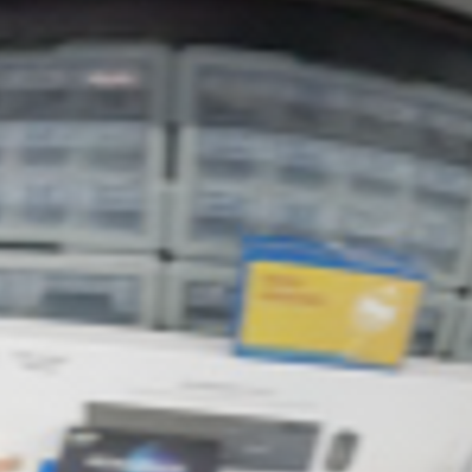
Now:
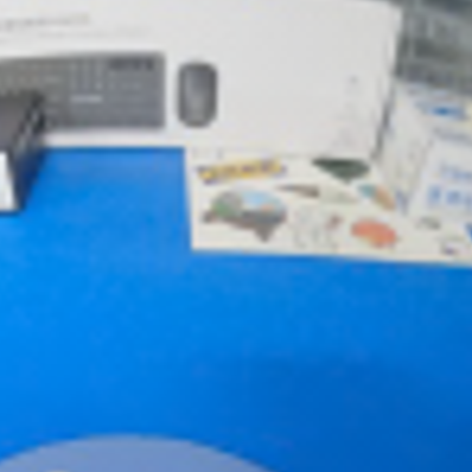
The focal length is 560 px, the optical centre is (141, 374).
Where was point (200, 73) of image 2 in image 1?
[348, 438]
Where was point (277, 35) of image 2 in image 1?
[409, 411]
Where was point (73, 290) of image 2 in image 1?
out of view
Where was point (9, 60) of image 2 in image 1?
[199, 412]
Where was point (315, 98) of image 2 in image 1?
[424, 453]
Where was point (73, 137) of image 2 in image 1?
out of view
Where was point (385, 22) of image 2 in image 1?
out of view
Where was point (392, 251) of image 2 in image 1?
out of view
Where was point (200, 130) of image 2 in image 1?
out of view
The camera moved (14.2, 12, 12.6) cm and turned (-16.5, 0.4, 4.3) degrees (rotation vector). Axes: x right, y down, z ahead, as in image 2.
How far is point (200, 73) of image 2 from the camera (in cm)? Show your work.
In image 1: (348, 438)
Lens distortion: too large to triangulate
Depth ≈ 36.2 cm
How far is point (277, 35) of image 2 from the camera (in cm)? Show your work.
In image 1: (409, 411)
Lens distortion: too large to triangulate
Depth ≈ 33.3 cm
